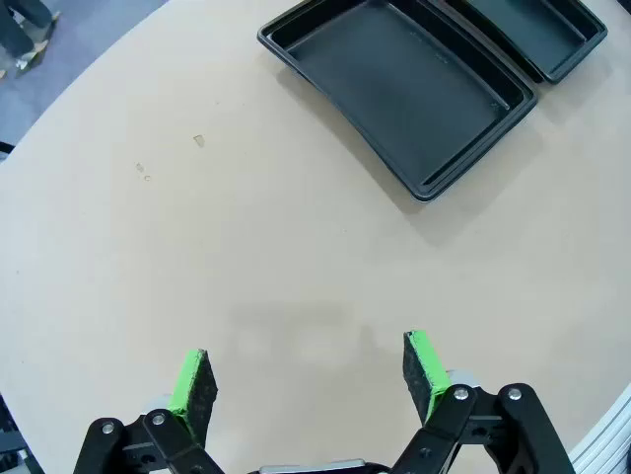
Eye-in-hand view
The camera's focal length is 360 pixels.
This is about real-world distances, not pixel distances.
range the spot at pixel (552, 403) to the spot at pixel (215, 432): 265 mm.
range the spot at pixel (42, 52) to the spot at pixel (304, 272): 2100 mm.
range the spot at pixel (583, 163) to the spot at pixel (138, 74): 416 mm.
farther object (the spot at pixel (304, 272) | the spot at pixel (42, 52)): The spot at pixel (42, 52).
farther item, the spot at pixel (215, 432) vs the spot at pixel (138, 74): The spot at pixel (138, 74).
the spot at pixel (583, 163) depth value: 240 mm.
